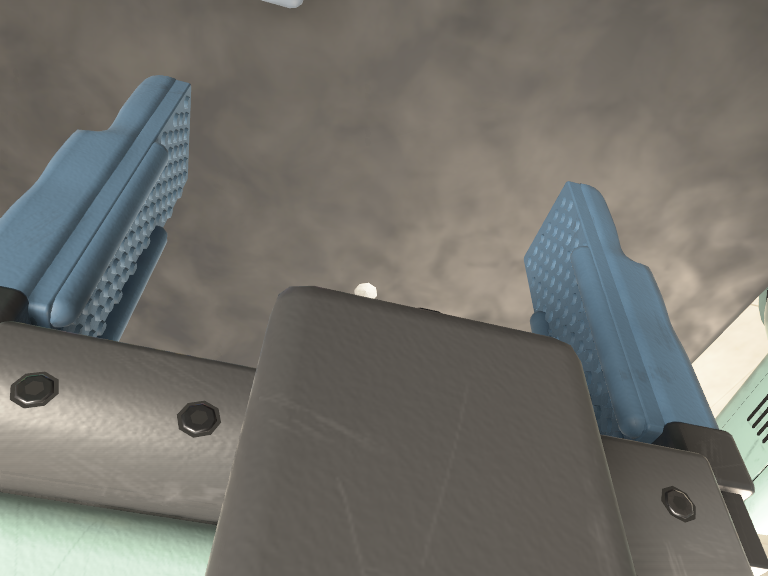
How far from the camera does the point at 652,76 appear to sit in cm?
27.0

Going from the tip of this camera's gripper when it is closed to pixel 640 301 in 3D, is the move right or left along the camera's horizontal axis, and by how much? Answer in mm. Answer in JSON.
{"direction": "right", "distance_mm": 55}

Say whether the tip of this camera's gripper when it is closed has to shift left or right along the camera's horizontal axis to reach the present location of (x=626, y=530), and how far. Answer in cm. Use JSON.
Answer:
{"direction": "right", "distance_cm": 3.2}

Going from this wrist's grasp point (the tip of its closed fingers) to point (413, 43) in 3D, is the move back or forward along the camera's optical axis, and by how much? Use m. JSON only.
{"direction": "forward", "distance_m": 0.109}

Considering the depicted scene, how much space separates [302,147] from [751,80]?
0.695 ft

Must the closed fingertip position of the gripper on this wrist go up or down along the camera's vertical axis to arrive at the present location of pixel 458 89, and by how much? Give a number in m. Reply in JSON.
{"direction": "up", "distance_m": 0.064}

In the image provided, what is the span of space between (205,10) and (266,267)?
0.149m

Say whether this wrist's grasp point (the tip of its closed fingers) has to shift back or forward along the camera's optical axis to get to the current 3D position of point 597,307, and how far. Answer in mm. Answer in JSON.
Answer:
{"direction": "back", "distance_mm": 36}

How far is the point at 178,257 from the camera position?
358 mm

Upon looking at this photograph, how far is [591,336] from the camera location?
12.3 cm

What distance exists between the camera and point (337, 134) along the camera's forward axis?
0.297 metres

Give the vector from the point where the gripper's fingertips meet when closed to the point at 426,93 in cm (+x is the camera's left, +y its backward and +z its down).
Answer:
(-2.2, -12.4, -6.3)

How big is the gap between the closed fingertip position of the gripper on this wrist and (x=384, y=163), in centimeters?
15.6

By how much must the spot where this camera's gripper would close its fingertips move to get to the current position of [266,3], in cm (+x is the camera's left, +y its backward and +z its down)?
(4.8, -9.9, -9.4)

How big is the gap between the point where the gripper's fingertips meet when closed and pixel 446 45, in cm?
13.8

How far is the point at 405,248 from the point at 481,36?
4.94 inches

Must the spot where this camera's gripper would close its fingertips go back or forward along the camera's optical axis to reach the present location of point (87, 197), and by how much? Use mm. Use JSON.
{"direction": "back", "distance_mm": 54}

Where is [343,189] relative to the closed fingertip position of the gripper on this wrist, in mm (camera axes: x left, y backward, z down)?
(19, -164, -24)

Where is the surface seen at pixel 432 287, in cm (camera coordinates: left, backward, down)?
(-3.0, -36.6, 0.0)

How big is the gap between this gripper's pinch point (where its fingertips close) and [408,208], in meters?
0.172
